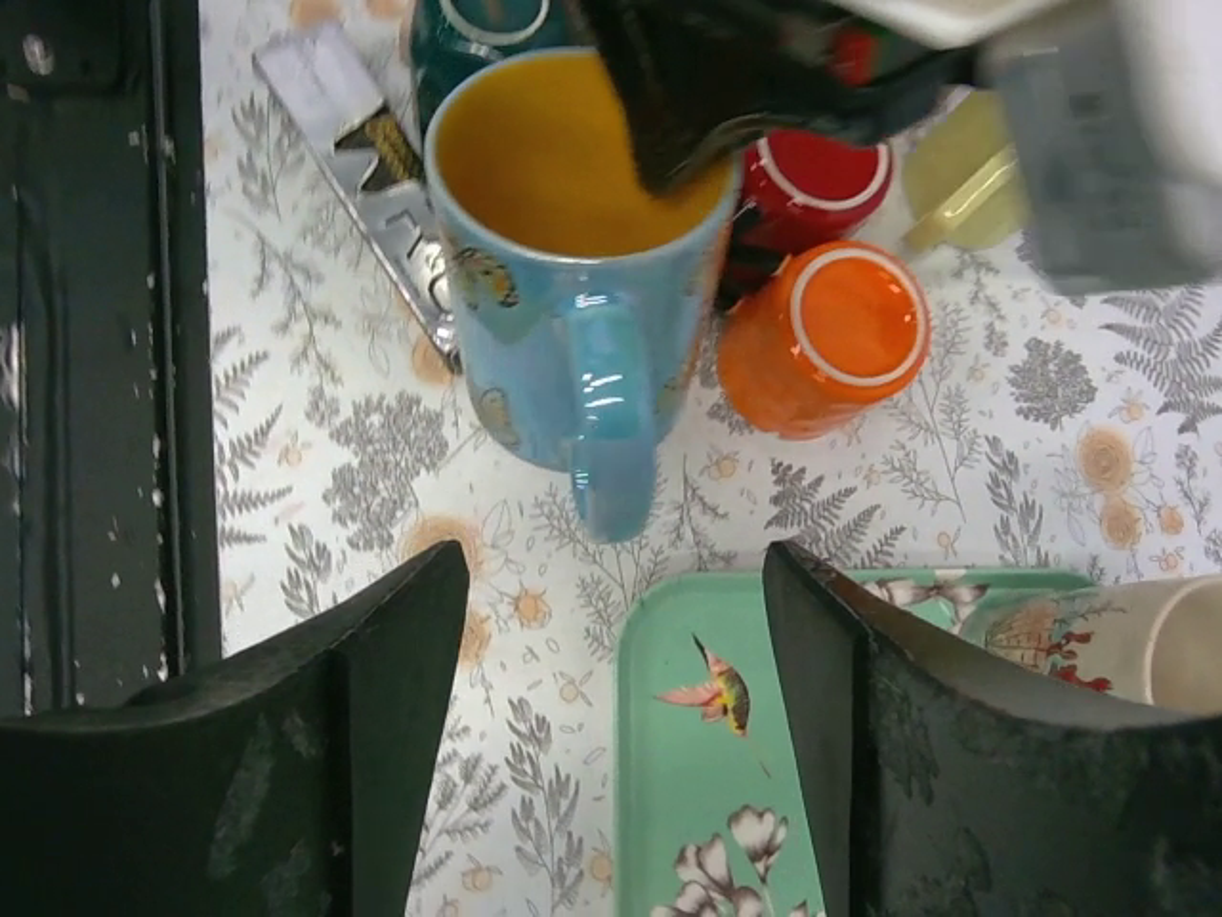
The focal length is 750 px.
What's the minimum gripper opening that fits around the orange mug at <829, 342>?
(A) 0.158 m (B) 0.318 m (C) 0.641 m (D) 0.078 m
-> (D) 0.078 m
The orange mug at <829, 342>, length end to end?
(A) 0.468 m (B) 0.055 m (C) 0.112 m (D) 0.229 m
-> (C) 0.112 m
Figure out whether the beige mug at <1138, 640> or the orange mug at <829, 342> is nearer the camera.
(A) the beige mug (B) the orange mug
-> (A) the beige mug
